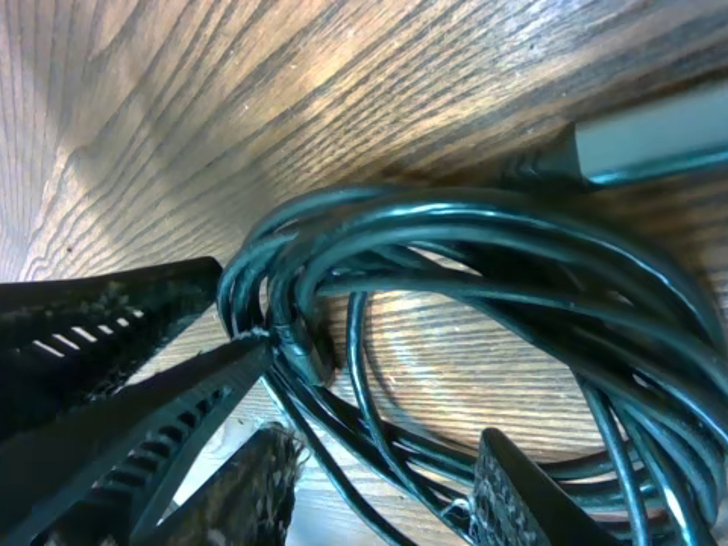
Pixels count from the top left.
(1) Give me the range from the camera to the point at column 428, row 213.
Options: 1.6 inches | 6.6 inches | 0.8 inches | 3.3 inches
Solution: 3.3 inches
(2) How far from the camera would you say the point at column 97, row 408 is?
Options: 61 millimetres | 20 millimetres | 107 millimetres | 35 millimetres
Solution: 107 millimetres
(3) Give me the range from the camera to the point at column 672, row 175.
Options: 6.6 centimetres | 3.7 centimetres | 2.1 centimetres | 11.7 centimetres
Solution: 6.6 centimetres
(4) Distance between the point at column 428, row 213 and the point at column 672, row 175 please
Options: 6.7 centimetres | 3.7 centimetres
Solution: 3.7 centimetres
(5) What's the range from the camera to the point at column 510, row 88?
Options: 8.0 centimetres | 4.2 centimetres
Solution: 8.0 centimetres
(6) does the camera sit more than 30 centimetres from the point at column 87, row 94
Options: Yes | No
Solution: No
